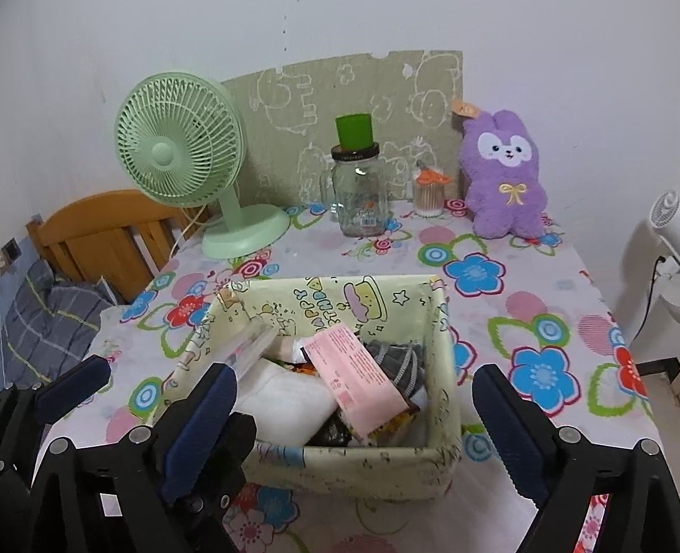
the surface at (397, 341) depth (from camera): 287 mm
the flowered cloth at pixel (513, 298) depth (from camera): 344 mm
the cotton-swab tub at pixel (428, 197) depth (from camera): 505 mm
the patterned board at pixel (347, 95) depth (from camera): 498 mm
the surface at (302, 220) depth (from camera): 587 mm
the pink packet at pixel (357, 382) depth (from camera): 214 mm
